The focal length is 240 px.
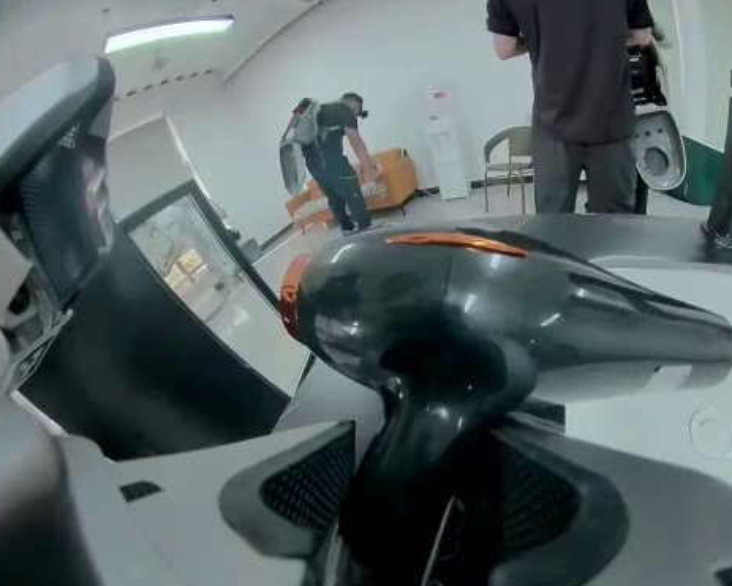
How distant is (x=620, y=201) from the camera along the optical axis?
0.539 metres

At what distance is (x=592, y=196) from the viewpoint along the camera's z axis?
0.624 metres

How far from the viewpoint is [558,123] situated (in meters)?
0.521

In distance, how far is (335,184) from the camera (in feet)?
7.204

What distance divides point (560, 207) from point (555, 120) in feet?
1.039

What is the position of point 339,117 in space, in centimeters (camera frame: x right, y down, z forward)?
(-28.4, -148.8, 182.4)

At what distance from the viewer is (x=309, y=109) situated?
180.6cm

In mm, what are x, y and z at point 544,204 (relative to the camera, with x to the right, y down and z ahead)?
(661, -354, 718)

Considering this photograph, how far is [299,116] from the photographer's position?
184.1 centimetres

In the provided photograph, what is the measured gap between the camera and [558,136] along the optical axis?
54.7cm

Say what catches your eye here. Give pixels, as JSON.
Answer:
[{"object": "hair dryer", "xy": [509, 315]}]

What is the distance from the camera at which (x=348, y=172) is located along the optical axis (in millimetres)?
2148
